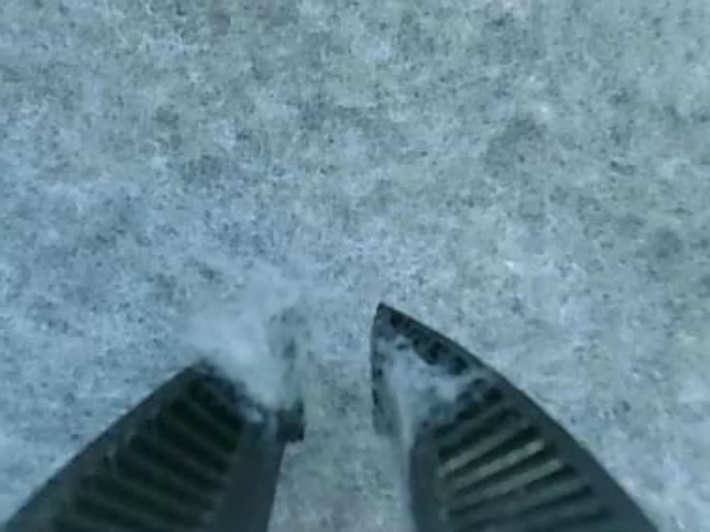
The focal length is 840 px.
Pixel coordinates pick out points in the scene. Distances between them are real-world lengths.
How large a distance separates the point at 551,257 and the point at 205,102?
0.196 ft

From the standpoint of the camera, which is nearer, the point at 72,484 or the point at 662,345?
the point at 72,484

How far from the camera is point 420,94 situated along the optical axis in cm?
13.3

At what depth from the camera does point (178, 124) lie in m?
0.133

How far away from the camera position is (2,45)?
0.132 metres

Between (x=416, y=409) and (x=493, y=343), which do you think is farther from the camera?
(x=493, y=343)

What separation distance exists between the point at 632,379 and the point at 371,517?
4.6 centimetres

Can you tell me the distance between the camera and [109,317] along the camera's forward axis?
5.25 inches

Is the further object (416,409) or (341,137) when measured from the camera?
(341,137)

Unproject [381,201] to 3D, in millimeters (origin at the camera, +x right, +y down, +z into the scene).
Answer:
(4, -10, 133)

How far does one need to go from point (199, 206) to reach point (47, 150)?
0.085 ft

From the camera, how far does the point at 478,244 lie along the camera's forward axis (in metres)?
0.133

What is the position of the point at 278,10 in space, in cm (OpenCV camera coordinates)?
(-1.2, -4.1, 13.2)

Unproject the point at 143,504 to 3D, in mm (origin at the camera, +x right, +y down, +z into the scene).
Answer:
(-22, 24, 88)

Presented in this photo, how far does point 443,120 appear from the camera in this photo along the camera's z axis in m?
0.133

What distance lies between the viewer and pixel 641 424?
0.134 m

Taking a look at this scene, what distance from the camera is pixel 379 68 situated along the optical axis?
13.3cm

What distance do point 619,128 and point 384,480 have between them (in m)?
0.066

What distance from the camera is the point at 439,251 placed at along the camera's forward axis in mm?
133

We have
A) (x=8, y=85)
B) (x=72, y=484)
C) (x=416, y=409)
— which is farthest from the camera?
(x=8, y=85)

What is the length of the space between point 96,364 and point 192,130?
0.040 m

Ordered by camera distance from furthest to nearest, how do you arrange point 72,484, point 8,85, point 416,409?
point 8,85 > point 416,409 > point 72,484

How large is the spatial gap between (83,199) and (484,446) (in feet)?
0.242
